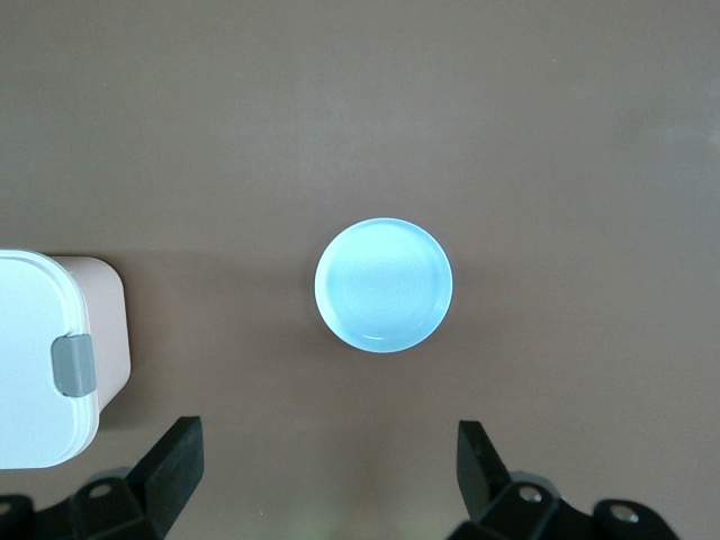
Input: To center the light blue plate at pixel 384,276 on the gripper's axis, what sideways and vertical motion is required?
A. 4.4 centimetres to the left / 0.3 centimetres up
B. 4.4 centimetres to the right / 0.3 centimetres up
Output: B
Input: Tell me which way, left or right, the TCP should go for the box lid at pixel 48,396.
A. right
B. left
Output: B
Input: How much approach distance remains between the fingertips and the light blue plate at pixel 384,276?
A. 77.1 centimetres
B. 24.5 centimetres
C. 43.5 centimetres
D. 13.8 centimetres
Output: C
